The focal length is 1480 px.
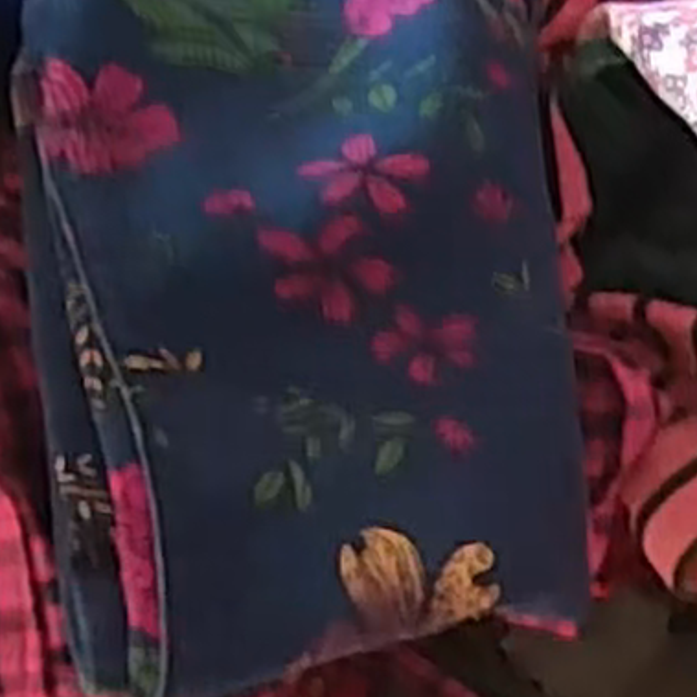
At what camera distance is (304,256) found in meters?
0.32

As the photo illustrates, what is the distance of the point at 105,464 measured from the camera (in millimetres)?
286

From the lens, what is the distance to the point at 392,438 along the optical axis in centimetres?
30.6

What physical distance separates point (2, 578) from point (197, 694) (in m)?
0.07

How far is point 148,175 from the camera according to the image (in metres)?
0.33

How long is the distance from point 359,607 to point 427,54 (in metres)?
0.14

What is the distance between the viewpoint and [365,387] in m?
0.31

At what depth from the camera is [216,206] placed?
319mm

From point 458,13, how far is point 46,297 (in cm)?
12.9

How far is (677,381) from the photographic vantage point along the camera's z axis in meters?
0.37

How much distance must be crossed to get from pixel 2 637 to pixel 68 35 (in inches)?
5.39

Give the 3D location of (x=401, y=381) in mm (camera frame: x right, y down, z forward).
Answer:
(11, 7, 317)

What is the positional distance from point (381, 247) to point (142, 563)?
9.1 cm

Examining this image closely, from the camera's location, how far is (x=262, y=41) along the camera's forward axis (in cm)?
37.6

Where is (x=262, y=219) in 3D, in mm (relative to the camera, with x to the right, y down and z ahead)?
(-19, -28, 320)

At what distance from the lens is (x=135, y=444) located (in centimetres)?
28.8

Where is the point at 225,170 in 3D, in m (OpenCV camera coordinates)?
(-0.027, -0.040, 0.330)
